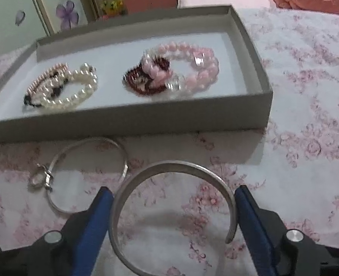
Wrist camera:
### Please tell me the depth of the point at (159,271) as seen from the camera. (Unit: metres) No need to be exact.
0.12 metres

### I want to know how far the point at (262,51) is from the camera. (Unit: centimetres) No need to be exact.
25 centimetres

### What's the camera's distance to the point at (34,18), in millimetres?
1244 millimetres

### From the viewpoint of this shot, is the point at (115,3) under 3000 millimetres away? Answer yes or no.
yes

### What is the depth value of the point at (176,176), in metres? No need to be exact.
0.16 metres

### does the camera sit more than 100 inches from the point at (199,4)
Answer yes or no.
no

